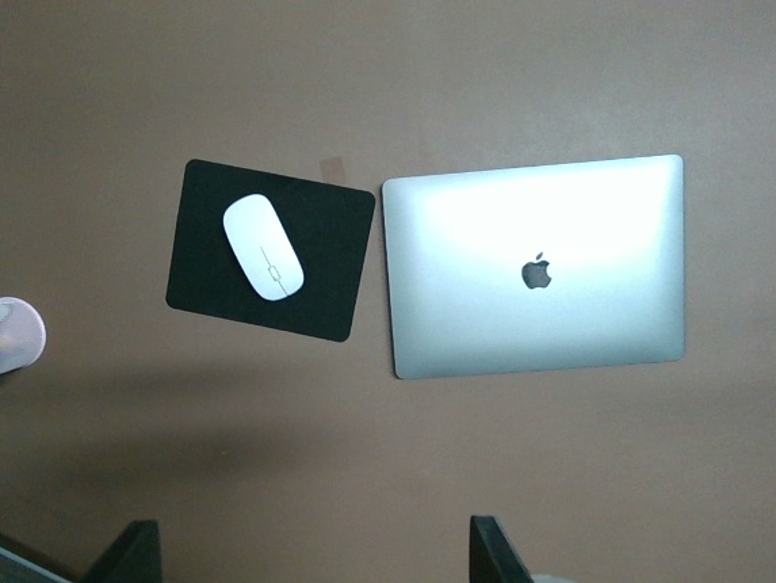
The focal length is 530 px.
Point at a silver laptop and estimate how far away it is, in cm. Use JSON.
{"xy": [528, 267], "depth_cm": 54.2}
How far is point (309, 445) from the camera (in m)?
0.587
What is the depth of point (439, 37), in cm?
52.5
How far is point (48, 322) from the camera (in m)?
0.588
